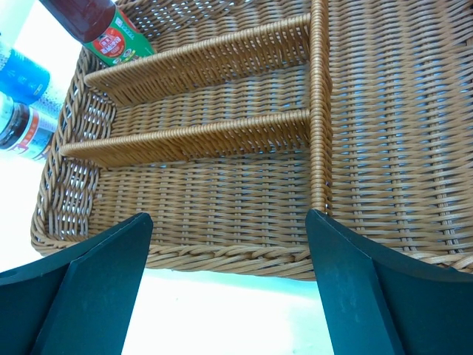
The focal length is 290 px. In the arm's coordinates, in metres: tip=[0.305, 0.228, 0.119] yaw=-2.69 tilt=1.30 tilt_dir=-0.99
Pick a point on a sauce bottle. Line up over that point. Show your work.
Sauce bottle: pixel (26, 129)
Spot straight below the gripper: (282, 246)
Offset right in the image ≈ -0.275 m
Offset up in the image ≈ 0.147 m
Image right, in the arm's axes = (cos(yaw), sin(yaw)) = (cos(-2.69), sin(-2.69)) = (-0.900, -0.436)
Image up, in the arm's axes = (-sin(yaw), cos(yaw)) = (0.436, -0.900)
Move = offset right × image right + offset up × image up = -0.275 × (-0.900, -0.436) + 0.147 × (0.436, -0.900) = (0.312, -0.012) m
Target = tip + move = (0.305, 0.228) + (0.312, -0.012) = (0.617, 0.216) m
Distance to move = √(0.312² + (-0.012)²) = 0.312 m
Lined up before moving (within 0.02 m)? 0.312 ≥ 0.02, so no
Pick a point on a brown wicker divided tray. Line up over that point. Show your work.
Brown wicker divided tray: pixel (204, 134)
Spot straight below the gripper: (282, 246)
Offset right in the image ≈ -0.041 m
Offset up in the image ≈ 0.082 m
Image right, in the arm's axes = (cos(yaw), sin(yaw)) = (cos(-2.69), sin(-2.69)) = (-0.900, -0.436)
Image up, in the arm's axes = (-sin(yaw), cos(yaw)) = (0.436, -0.900)
Move = offset right × image right + offset up × image up = -0.041 × (-0.900, -0.436) + 0.082 × (0.436, -0.900) = (0.073, -0.056) m
Target = tip + move = (0.305, 0.228) + (0.073, -0.056) = (0.378, 0.172) m
Distance to move = √(0.073² + (-0.056)²) = 0.092 m
Lined up before moving (within 0.02 m)? 0.092 ≥ 0.02, so no
